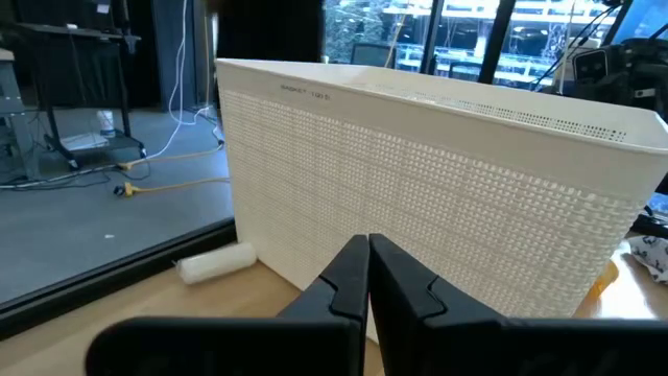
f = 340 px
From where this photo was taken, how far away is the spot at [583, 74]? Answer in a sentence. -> The range from the camera to the spot at [583, 74] is 0.506 m.
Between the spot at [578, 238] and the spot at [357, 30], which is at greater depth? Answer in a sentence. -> Comparing the spot at [357, 30] and the spot at [578, 238], the more distant object is the spot at [357, 30].
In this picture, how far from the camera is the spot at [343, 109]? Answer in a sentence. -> The scene depth at the spot at [343, 109] is 0.220 m.
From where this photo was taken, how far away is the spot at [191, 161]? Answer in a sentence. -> The spot at [191, 161] sits 2.908 m from the camera.
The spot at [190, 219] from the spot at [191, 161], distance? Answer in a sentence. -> The segment joining the spot at [190, 219] and the spot at [191, 161] has a length of 1.020 m.
